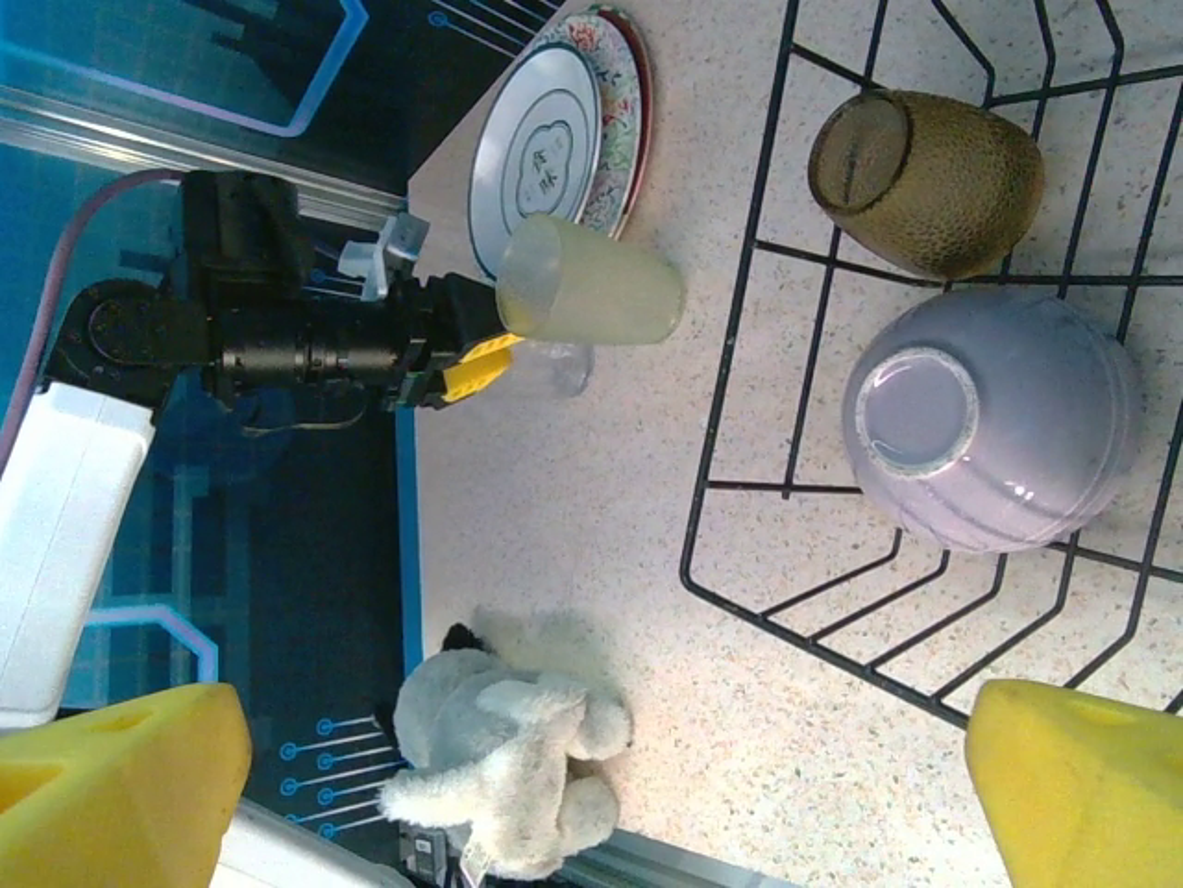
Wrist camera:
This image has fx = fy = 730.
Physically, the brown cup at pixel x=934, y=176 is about 4in in length.
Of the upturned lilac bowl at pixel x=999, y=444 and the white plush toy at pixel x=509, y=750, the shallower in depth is the upturned lilac bowl.
